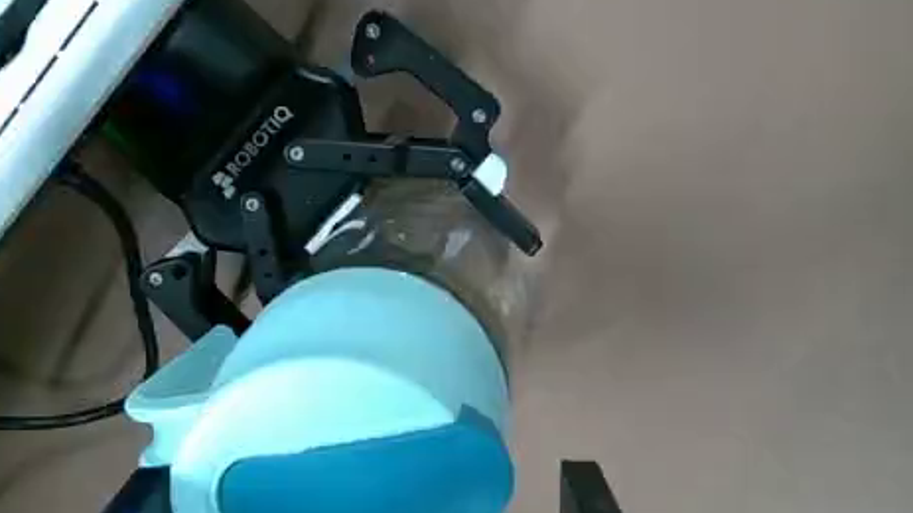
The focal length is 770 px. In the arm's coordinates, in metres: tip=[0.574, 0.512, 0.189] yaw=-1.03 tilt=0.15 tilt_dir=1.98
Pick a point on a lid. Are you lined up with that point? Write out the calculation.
Lid: at (334, 454)
Spot straight below the gripper: (375, 480)
Error right in the picture ≈ -0.002 m
Error up in the picture ≈ 0.015 m
Picture right, in the arm's axes = (cos(yaw), sin(yaw)) = (cos(-1.03), sin(-1.03)) = (0.515, -0.857)
Picture up, in the arm's axes = (-sin(yaw), cos(yaw)) = (0.857, 0.515)
Move = error right · picture right + error up · picture up = -0.002 · (0.515, -0.857) + 0.015 · (0.857, 0.515) = (0.012, 0.009) m
New position = tip + move = (0.574, 0.512) + (0.012, 0.009) = (0.586, 0.521) m
Length of the move = √(0.012² + 0.009²) = 0.015 m
Lined up (within 0.02 m)? 0.015 < 0.02, so yes
